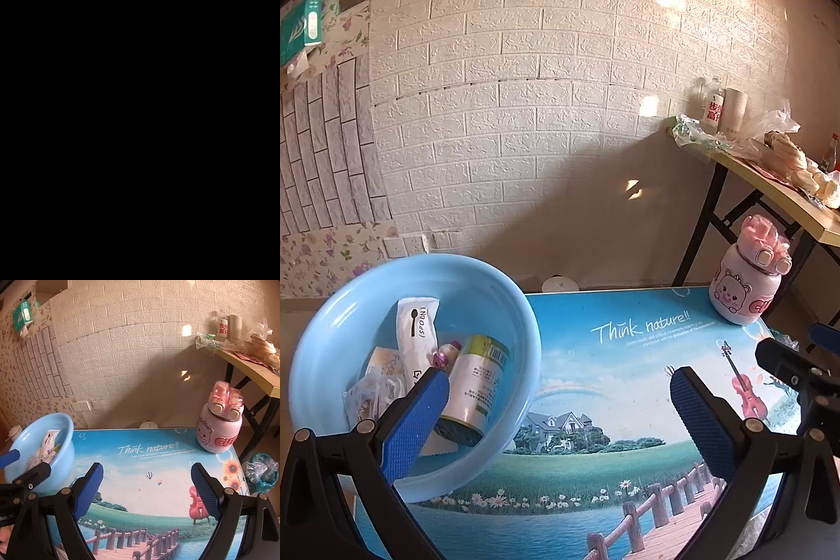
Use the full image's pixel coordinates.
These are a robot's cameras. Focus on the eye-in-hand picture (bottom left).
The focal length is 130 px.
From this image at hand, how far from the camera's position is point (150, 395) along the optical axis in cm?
88.2

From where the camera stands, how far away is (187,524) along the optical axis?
170 mm

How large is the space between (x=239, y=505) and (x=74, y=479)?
0.326 m

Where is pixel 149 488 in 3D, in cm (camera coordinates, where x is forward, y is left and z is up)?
(24.1, -1.8, -13.8)

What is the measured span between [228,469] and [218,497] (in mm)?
251

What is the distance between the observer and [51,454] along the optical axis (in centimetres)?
24.2

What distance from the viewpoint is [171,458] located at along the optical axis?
0.293 metres

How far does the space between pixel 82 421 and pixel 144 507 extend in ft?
3.489

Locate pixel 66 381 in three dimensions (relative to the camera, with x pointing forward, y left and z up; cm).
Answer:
(85.9, 55.3, 29.5)

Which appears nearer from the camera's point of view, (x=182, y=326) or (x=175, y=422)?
(x=182, y=326)

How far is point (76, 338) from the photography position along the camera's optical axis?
0.647 m

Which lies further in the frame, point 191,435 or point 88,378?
point 88,378

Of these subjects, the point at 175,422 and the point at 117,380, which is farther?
the point at 175,422

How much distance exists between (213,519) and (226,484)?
85mm

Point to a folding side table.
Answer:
[276, 383]

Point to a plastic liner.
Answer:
(263, 472)

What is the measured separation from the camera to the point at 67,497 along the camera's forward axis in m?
0.063

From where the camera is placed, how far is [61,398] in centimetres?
97.0

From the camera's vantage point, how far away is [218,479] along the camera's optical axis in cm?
22.8
